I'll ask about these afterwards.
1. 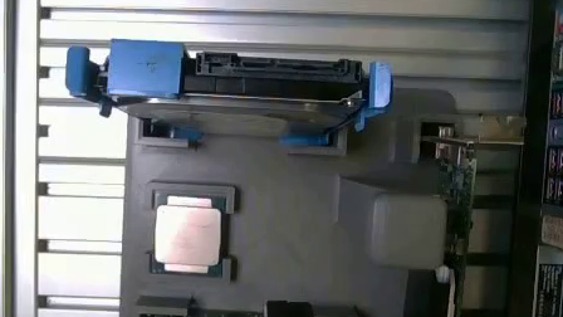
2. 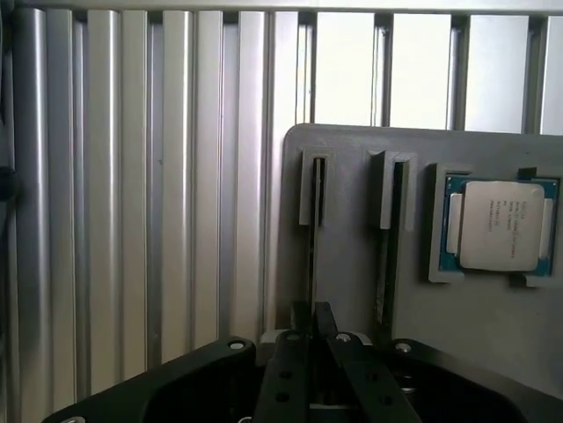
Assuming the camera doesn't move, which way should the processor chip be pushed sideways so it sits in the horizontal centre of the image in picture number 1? right
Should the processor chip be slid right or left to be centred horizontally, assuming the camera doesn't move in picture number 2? left
